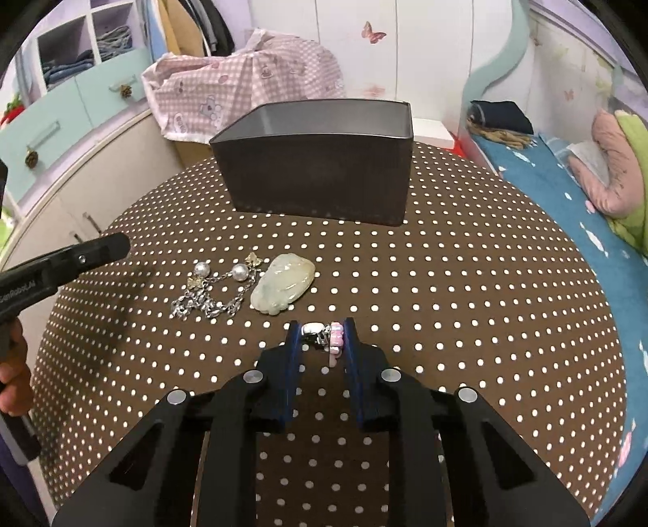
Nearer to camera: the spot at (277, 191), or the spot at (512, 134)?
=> The spot at (277, 191)
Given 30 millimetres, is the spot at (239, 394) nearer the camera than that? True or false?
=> False
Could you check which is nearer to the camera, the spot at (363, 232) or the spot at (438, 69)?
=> The spot at (363, 232)
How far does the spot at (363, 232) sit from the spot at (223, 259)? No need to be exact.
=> 104 millimetres
